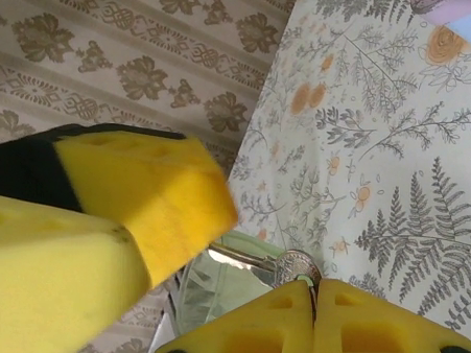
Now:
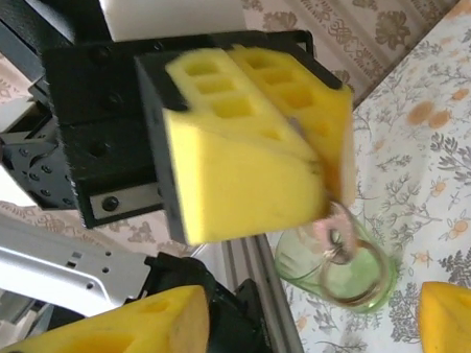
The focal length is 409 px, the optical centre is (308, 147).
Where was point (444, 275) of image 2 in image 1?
[363, 255]
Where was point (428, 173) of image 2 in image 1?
[322, 154]
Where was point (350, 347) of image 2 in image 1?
out of view
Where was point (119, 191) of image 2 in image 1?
moved
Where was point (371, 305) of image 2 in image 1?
hidden
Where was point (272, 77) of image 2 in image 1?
moved
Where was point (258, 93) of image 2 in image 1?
moved
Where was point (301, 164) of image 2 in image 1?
moved
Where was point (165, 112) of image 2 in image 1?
out of view
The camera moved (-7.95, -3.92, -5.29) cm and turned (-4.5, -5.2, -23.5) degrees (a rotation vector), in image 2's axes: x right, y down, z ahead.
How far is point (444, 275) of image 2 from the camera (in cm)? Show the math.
Match in image 1: (363, 255)
Lens distortion: small
Without the rotation = (363, 255) rotated by (4.5, 5.2, 23.5) degrees = (358, 243)
Parallax in x = 358 - 444 = -86 px
Pixels from centre = 358 - 308 = 50 px
Depth = (focal length * move right - pixels from centre * move ahead) / parallax = (409 * (-7.95) - 50 * (-5.29)) / (-86) = (-3251.55 - (-264.5)) / (-86) = -2987.05 / (-86) = 34.7 cm
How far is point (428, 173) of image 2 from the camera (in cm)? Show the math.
Match in image 1: (322, 154)
Lens distortion: small
Without the rotation = (322, 154) rotated by (4.5, 5.2, 23.5) degrees = (361, 135)
Parallax in x = 361 - 428 = -67 px
Pixels from centre = 361 - 308 = 53 px
Depth = (focal length * move right - pixels from centre * move ahead) / parallax = (409 * (-7.95) - 53 * (-5.29)) / (-67) = (-3251.55 - (-280.37)) / (-67) = -2971.18 / (-67) = 44.3 cm
